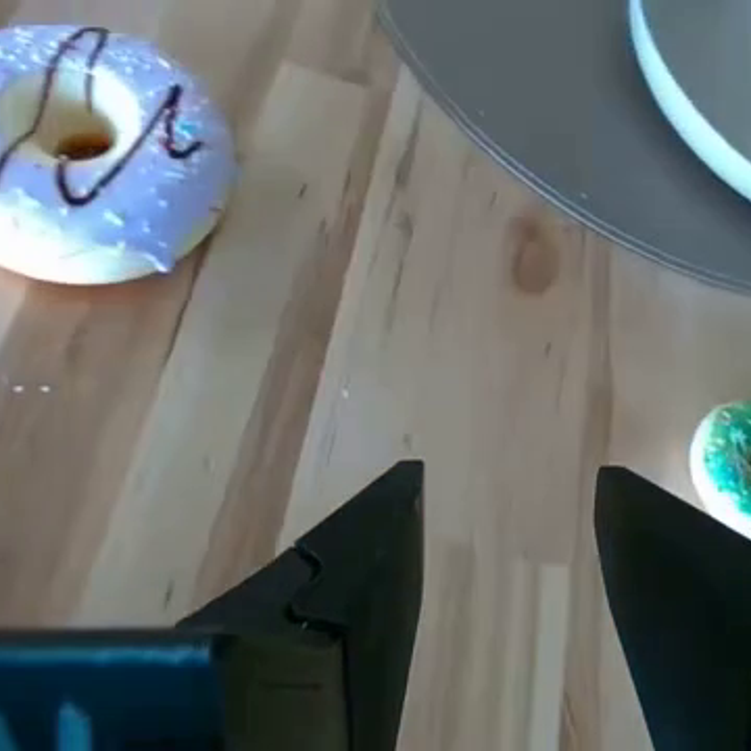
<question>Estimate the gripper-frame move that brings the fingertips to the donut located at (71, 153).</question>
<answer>Left by 13.0 cm; up by 5.1 cm; forward by 11.8 cm</answer>
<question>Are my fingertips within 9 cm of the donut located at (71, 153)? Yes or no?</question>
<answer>No</answer>
